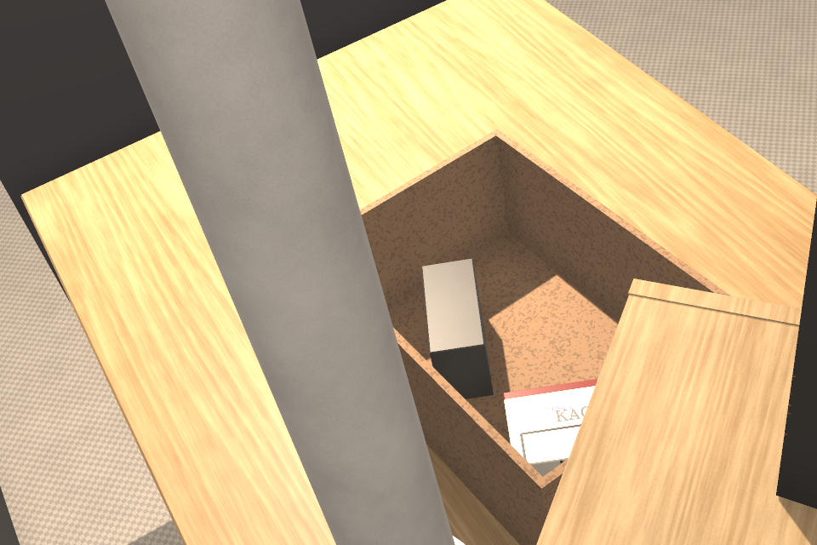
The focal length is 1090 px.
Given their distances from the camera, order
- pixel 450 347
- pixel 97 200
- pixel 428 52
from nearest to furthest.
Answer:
pixel 450 347, pixel 97 200, pixel 428 52

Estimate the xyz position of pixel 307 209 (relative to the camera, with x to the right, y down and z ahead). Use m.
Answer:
(-0.036, -0.022, 0.385)

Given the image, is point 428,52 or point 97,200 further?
point 428,52

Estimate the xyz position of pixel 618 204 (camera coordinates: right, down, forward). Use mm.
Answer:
(195, -63, 1019)

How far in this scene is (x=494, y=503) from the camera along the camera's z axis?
2.600 ft

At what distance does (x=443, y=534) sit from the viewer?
0.558 m

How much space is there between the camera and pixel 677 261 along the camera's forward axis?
79.5 cm

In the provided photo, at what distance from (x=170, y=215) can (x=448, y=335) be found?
0.394m

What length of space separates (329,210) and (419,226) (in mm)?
543

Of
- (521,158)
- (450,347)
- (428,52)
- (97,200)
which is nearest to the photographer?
(450,347)

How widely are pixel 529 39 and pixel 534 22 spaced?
1.31 inches

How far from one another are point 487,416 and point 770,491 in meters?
0.483

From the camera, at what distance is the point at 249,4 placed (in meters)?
0.331

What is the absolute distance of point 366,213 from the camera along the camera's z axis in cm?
88.9

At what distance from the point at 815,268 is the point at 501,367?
60.2cm

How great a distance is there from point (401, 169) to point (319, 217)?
719 mm

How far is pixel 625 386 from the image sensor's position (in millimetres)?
438

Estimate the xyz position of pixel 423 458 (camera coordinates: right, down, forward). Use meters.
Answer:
(0.007, 0.088, 0.515)

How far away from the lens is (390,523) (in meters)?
0.517

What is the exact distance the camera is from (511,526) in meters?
0.786

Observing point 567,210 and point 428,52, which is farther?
point 428,52

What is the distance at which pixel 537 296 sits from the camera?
3.122 feet
